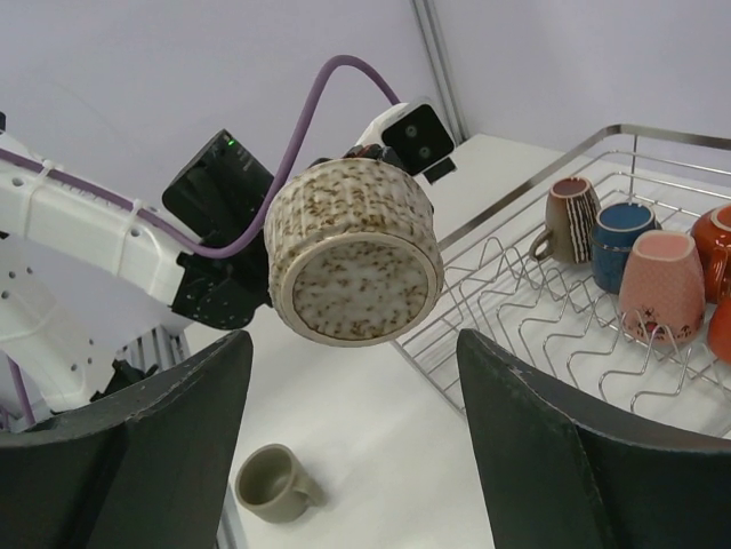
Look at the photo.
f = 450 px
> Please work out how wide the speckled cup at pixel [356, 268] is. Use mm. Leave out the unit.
60
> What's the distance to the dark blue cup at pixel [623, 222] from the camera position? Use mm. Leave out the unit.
431
